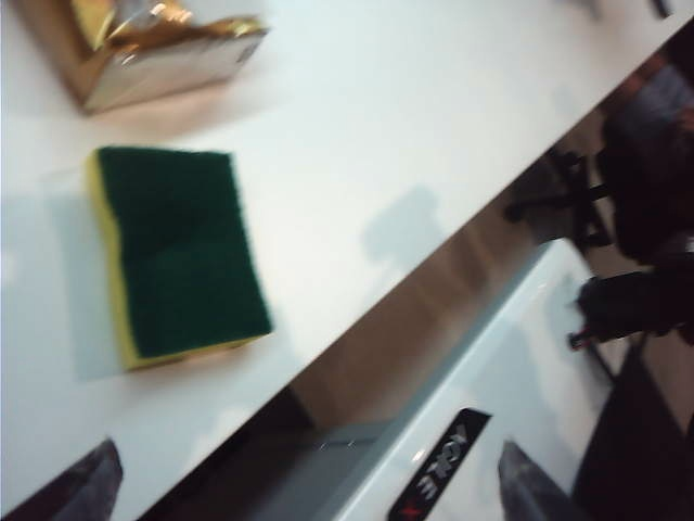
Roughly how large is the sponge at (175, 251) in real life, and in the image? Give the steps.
Actual size ≈ 10.2 cm
Opposite edges: (153, 148), (198, 352)
Size in the image = √((198 − 153)² + (352 − 148)²) = 209 px
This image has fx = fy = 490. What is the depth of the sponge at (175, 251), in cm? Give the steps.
Depth = focal length × actual size ÷ size in the image = 490 × 10.2 ÷ 209 = 23.9 cm
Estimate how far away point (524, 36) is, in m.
0.602
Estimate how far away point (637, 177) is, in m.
1.633
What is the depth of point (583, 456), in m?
0.458
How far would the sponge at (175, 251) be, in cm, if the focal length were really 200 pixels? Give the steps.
Depth = focal length × actual size ÷ size in the image = 200 × 10.2 ÷ 209 = 9.8 cm
